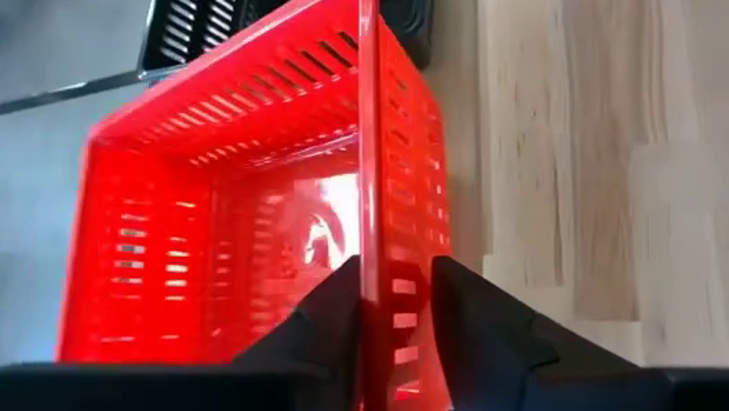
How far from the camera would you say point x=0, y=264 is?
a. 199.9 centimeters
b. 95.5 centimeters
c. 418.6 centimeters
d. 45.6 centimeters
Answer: a
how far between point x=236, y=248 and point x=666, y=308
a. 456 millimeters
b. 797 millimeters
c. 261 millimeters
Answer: c
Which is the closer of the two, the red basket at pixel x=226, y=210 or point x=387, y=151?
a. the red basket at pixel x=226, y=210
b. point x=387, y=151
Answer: b
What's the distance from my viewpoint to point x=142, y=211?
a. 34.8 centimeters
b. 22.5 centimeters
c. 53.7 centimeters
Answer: b
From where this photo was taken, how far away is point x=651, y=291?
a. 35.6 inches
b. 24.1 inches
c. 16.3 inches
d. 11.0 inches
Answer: d
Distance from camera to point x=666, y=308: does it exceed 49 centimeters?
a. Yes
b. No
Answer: b
